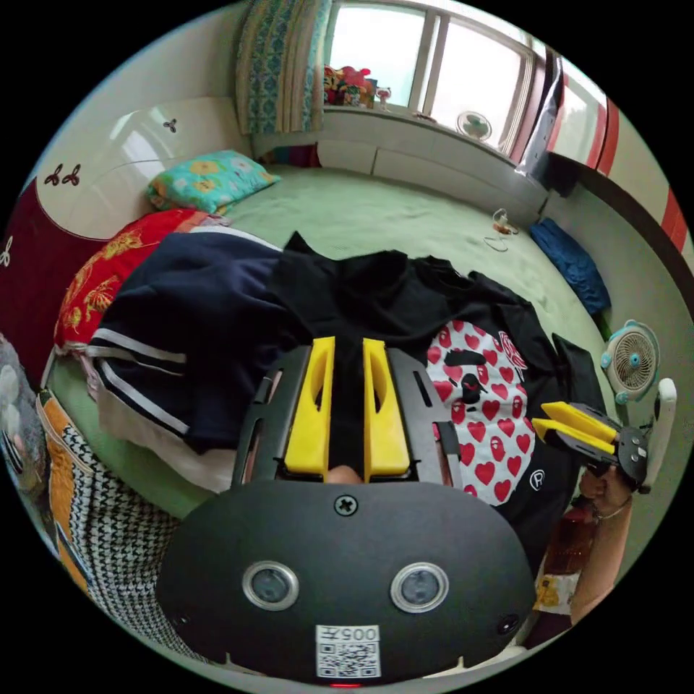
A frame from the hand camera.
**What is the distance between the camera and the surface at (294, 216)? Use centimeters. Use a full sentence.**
The z-distance from the camera to the surface at (294, 216) is 56.4 centimeters.

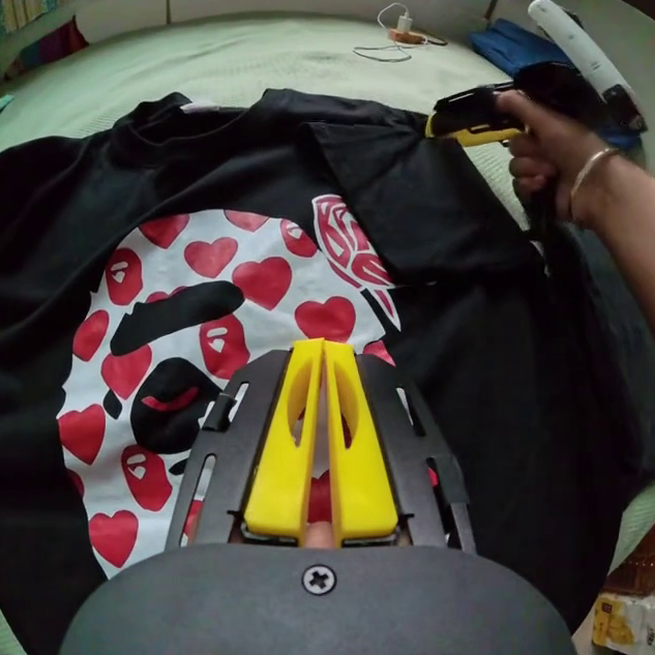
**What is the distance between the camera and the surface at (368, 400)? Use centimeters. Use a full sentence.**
The z-distance from the camera to the surface at (368, 400) is 9.4 centimeters.

